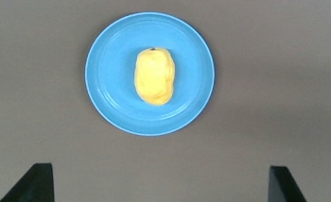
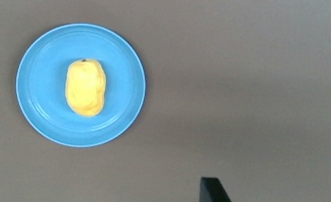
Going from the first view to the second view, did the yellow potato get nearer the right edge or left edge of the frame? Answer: left edge
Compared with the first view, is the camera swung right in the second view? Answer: yes
